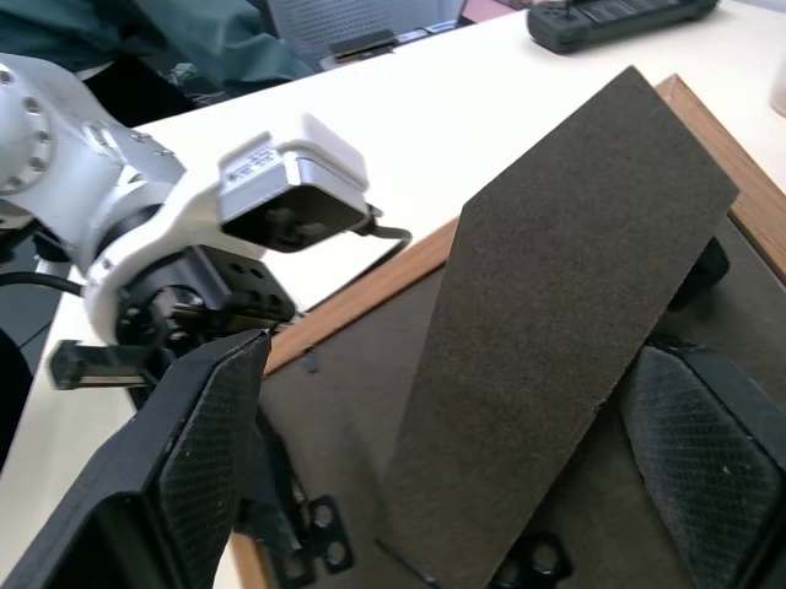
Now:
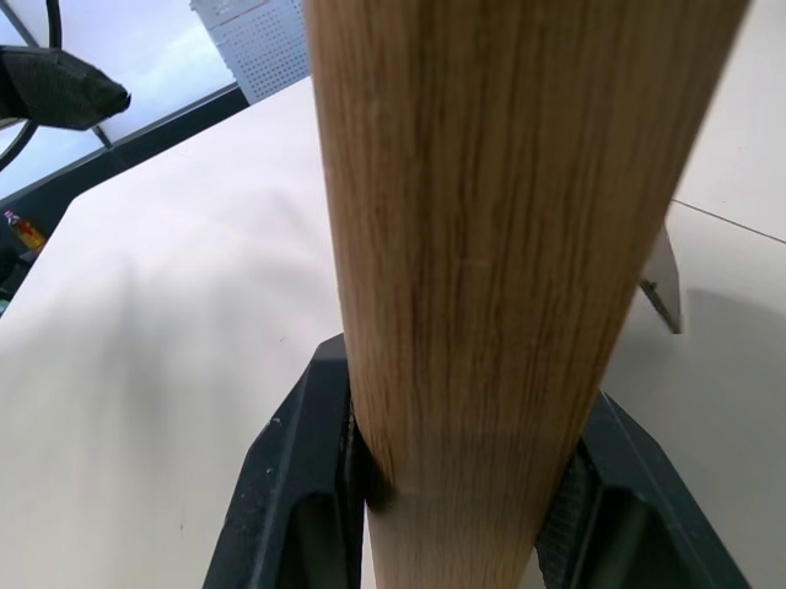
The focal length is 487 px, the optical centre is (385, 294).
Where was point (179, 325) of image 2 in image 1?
hidden
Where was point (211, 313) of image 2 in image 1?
hidden
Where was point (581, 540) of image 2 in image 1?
on the gripper
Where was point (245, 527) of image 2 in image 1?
on the gripper
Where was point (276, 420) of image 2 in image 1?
on the gripper
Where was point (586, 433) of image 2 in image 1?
on the gripper
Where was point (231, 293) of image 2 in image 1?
hidden
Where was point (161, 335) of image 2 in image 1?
hidden
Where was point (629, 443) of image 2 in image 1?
on the gripper
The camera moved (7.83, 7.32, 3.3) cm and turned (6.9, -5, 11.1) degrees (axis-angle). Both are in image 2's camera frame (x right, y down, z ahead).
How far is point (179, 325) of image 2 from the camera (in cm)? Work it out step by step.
Match in image 1: hidden, so can't triangulate
Estimated depth ≈ 27.5 cm
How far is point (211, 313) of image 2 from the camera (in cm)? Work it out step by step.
Match in image 1: hidden, so can't triangulate
Estimated depth ≈ 27.2 cm
